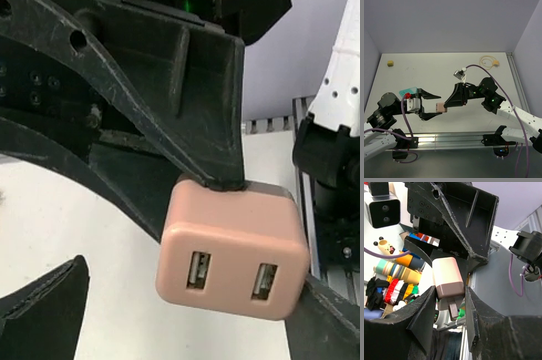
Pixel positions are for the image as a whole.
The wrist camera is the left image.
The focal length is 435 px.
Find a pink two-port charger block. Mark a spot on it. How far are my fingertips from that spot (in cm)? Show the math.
Where the fingertips would meet: pixel (185, 272), depth ~ 14.9 cm
Pink two-port charger block: pixel (231, 264), depth ~ 11.9 cm
Forward = object depth - fingertip depth = 11.9 - 14.9 = -3.0 cm
Right of the fingertips ~ 1.4 cm
Down from the fingertips ~ -0.6 cm
Distance = sqrt(forward**2 + right**2 + down**2) = sqrt((-3.0)**2 + 1.4**2 + (-0.6)**2) = 3.4 cm
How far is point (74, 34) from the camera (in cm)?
15.4
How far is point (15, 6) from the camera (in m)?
0.156
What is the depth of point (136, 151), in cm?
15.8
